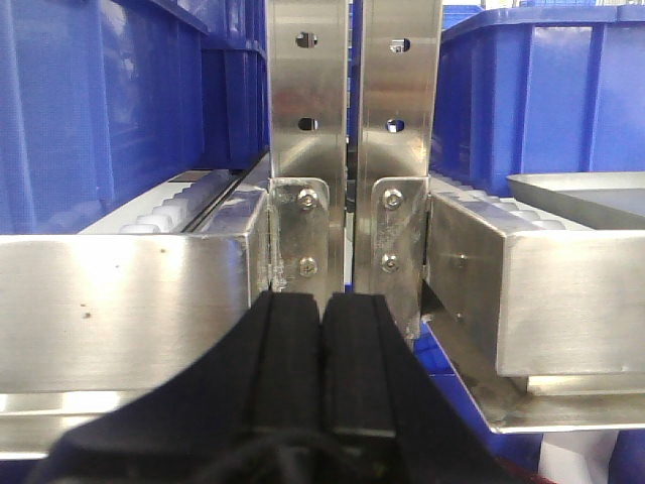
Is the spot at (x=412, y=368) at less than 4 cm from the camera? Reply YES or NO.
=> NO
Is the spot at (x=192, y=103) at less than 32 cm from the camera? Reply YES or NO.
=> NO
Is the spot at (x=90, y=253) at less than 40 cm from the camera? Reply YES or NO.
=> YES
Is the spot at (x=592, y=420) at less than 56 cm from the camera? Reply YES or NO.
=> YES
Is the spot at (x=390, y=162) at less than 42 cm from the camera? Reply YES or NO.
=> YES
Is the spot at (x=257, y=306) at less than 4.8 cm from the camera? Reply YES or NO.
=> NO
